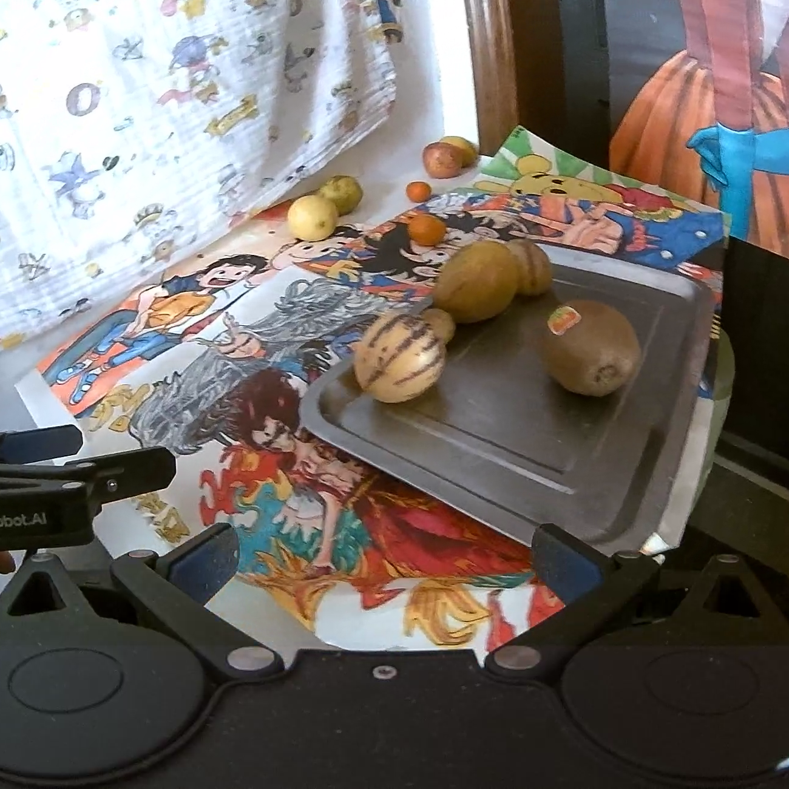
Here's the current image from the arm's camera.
Side to side, the width of the large yellow-green fruit at (479, 280) is about 0.053 meters.
The width across the striped yellow fruit at (398, 360) works out to 0.051 meters.
The striped yellow fruit at (398, 360) sits 0.239 meters from the camera.
The distance from the camera to the metal tray is 0.236 meters.
